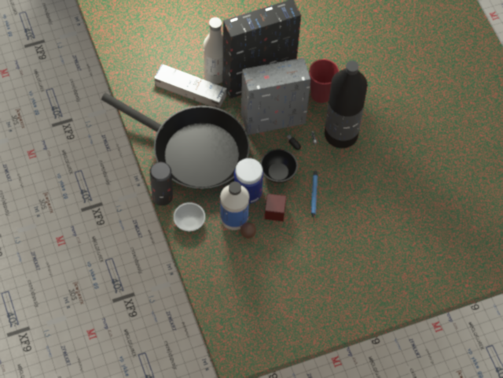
Query: From the camera, how far is the surface at [258, 118]? Answer in meters. Digits only.
Result: 3.30
Query: Distance from the box located at [275, 96] to the pen located at [313, 194]? Answer in meters. Digits only.
Result: 0.26
Query: So how far away from us is the surface at [133, 109] in this picture? Answer in meters. Digits only.
Result: 3.32
